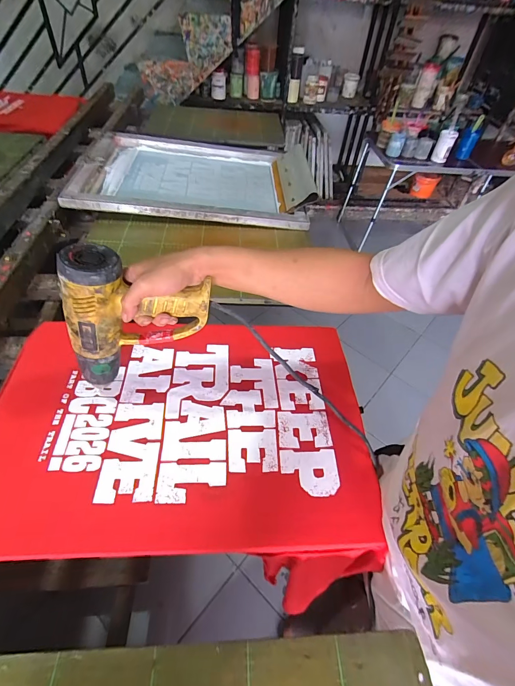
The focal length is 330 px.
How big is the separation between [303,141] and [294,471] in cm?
267.5

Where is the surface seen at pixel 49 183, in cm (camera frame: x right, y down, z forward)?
(-66.9, -51.1, 104.6)

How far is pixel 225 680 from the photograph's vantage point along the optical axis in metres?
0.348

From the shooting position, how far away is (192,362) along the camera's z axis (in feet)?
2.028

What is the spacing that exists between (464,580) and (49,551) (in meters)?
0.456

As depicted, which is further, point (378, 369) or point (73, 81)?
point (73, 81)

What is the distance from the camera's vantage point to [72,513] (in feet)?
1.434

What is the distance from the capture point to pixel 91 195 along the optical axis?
2.905ft

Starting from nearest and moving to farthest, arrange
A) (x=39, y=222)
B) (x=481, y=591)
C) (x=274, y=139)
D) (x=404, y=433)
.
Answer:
(x=481, y=591)
(x=39, y=222)
(x=274, y=139)
(x=404, y=433)

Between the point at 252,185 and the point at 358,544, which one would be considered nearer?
the point at 358,544

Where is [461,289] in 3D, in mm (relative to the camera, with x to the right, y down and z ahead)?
(198, -52, 317)

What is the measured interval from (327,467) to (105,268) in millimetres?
420

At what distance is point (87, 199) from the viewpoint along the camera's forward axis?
0.866 m

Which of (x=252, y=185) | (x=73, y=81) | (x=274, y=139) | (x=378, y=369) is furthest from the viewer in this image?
(x=73, y=81)

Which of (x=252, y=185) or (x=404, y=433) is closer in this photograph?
(x=252, y=185)

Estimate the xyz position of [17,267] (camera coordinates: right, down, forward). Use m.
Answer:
(-0.507, -0.159, 0.689)

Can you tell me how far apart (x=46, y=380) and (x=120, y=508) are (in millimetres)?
268

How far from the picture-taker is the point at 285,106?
92.75 inches

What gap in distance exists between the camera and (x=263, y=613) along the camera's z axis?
1.133 metres

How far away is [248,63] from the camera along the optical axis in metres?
2.241

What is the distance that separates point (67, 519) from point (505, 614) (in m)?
0.472

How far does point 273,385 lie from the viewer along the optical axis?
593 mm

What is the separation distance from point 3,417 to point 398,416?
1661mm
